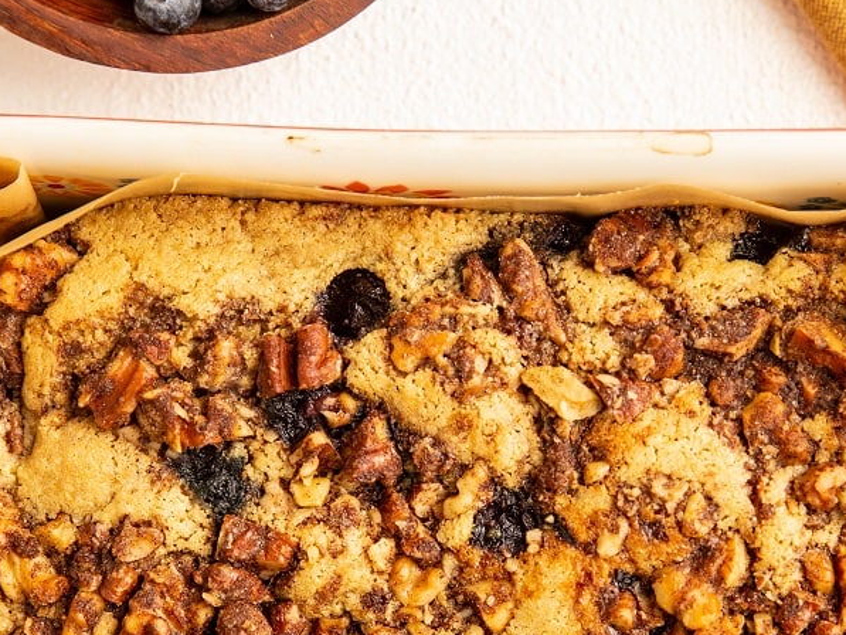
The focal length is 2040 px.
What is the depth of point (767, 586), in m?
0.376
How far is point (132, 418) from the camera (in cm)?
38.2
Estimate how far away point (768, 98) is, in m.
0.435
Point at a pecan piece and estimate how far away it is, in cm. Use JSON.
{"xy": [530, 288], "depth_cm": 38.1}
